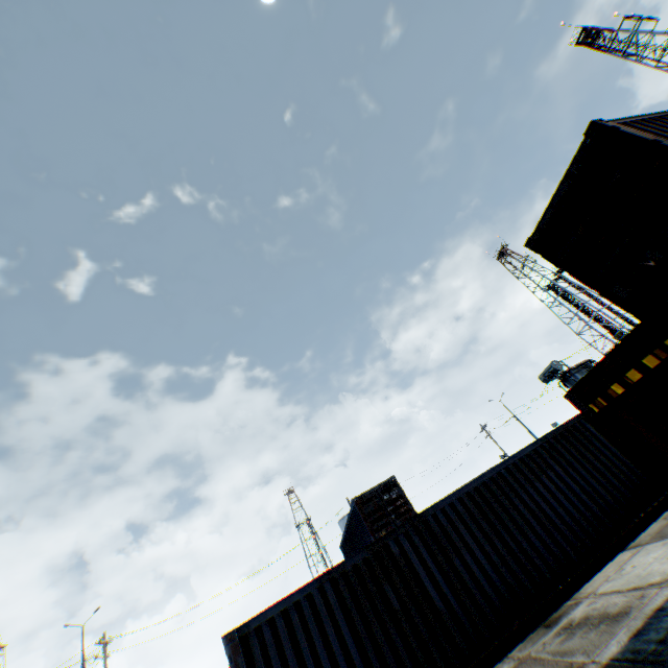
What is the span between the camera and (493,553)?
8188mm

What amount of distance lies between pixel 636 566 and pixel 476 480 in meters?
3.40

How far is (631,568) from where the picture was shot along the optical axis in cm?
694

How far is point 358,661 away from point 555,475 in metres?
6.99

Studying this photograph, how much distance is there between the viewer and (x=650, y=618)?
192 inches

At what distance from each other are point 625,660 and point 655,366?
13.0 feet

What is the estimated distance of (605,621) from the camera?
562 centimetres

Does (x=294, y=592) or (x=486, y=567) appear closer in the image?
(x=294, y=592)

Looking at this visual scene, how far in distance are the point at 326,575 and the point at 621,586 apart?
19.5ft

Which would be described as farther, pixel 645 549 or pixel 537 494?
pixel 537 494

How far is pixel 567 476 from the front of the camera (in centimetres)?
957

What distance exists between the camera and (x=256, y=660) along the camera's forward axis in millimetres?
6754

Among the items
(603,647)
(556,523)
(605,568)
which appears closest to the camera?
(603,647)

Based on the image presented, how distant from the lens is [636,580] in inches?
248

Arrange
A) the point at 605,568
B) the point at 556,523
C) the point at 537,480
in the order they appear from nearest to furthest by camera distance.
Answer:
1. the point at 605,568
2. the point at 556,523
3. the point at 537,480

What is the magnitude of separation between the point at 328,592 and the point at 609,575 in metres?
6.21

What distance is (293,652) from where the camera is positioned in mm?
6867

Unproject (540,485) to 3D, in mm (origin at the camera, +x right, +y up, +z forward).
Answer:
(5762, -4245, 9336)

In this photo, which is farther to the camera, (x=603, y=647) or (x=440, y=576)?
(x=440, y=576)

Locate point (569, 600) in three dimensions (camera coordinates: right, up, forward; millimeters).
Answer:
(5269, -5970, 7477)

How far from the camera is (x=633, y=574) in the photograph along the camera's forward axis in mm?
6629

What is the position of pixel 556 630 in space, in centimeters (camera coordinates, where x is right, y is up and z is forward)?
(432, -575, 647)

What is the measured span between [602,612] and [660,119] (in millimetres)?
9361
